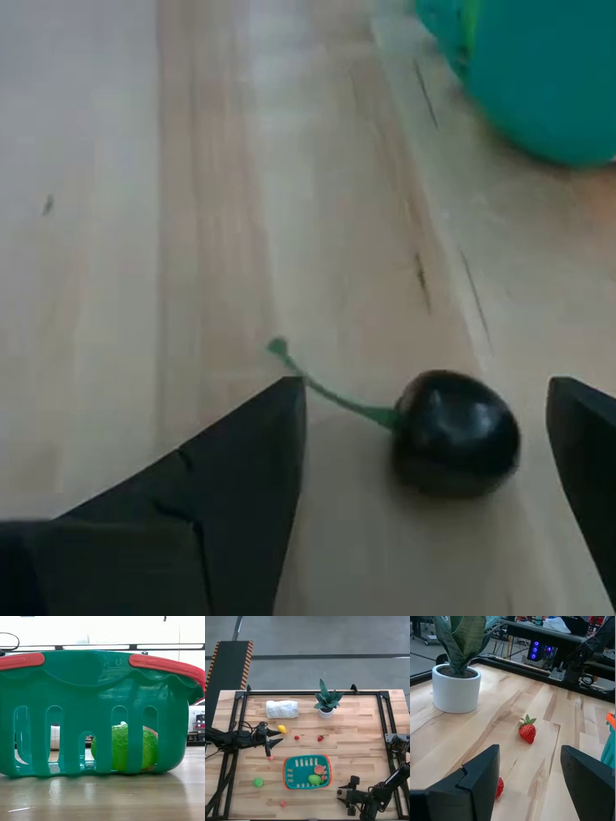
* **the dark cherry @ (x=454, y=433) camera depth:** 96 mm.
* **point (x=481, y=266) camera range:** 141 mm.
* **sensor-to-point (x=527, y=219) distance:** 150 mm.
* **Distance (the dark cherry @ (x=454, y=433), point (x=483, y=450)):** 6 mm.
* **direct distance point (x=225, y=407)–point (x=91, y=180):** 78 mm.
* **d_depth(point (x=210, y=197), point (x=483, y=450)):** 59 mm.
